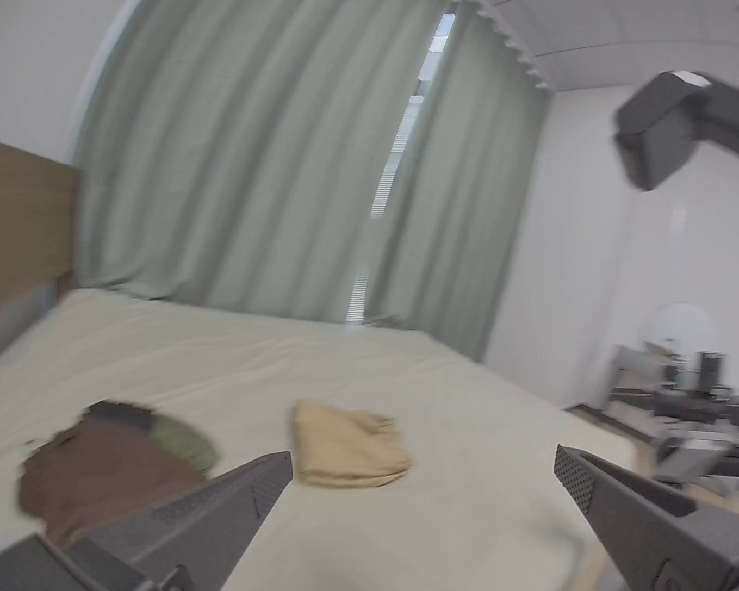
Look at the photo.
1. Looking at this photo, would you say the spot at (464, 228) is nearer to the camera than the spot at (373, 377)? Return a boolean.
False
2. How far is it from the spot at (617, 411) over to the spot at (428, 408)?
I'd say 7.1 feet.
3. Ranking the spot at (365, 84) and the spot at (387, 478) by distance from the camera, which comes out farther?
That's the spot at (365, 84).
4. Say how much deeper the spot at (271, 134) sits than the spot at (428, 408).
About 1.2 feet further away.
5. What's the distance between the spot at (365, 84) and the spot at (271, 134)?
My estimate is 1.9 feet.
